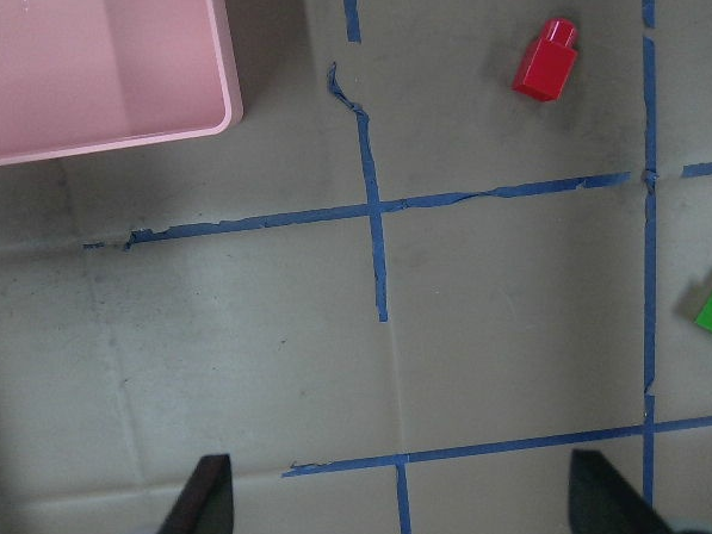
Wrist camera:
<question>Would you say the red block at (545, 61) is behind point (79, 361), depth-wise, from the camera's view? Answer yes or no.</question>
<answer>No.</answer>
<question>Estimate the distance from the camera to point (340, 383). (in millimeters) Tell me briefly.</question>
<answer>Point (340, 383) has a depth from the camera of 509 mm.</answer>
<question>What's the range from the camera to point (431, 221)? (in millimeters) Tell me briefly.</question>
<answer>Point (431, 221) lies at roughly 477 mm from the camera.</answer>
<question>I'd like the distance from the camera to point (171, 411). (in millimeters) Tell me briefly.</question>
<answer>The range from the camera to point (171, 411) is 511 mm.</answer>
